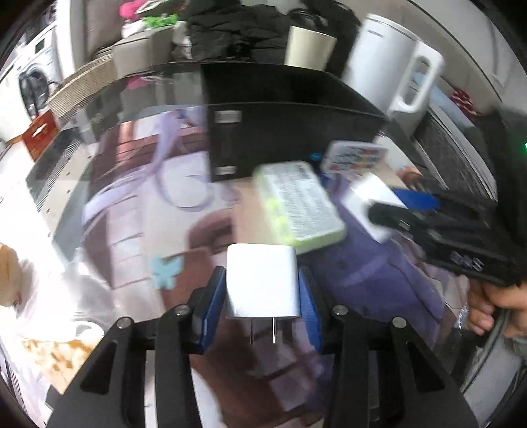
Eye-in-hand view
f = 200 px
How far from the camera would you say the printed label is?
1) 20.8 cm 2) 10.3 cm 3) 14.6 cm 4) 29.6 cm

3)

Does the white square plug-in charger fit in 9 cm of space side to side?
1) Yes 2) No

1)

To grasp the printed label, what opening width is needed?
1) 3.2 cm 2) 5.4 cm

2)

